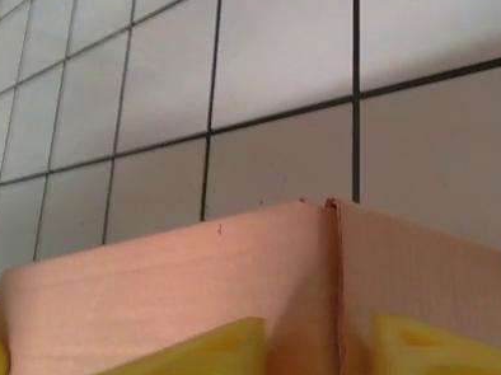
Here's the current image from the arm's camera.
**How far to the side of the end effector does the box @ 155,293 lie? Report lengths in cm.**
left 3.9

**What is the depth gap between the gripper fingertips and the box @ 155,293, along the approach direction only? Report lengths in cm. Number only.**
2.6

